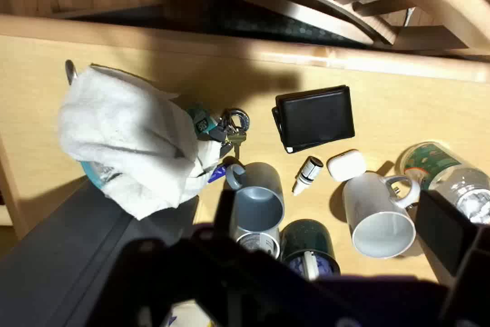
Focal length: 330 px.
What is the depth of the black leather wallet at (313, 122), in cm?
51.6
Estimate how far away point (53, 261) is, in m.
0.36
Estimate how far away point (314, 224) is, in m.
0.61
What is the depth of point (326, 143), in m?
0.55
